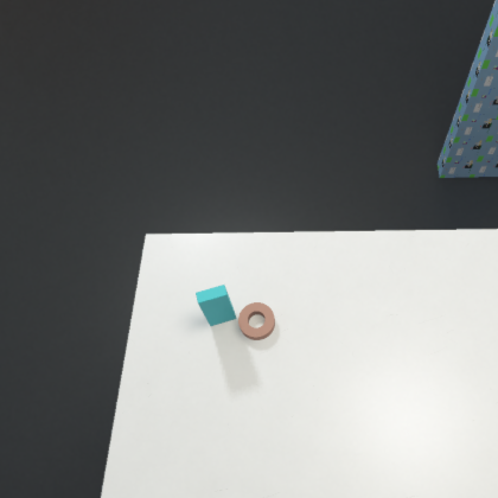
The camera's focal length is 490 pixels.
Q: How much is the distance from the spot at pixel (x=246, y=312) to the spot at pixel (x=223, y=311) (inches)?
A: 2.0
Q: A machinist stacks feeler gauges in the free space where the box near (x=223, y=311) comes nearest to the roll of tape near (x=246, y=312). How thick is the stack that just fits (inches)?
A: 0.3
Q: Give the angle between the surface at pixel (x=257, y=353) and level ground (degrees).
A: 0
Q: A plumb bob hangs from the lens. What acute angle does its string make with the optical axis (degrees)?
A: 29
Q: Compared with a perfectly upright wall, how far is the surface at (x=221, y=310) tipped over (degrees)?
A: 0
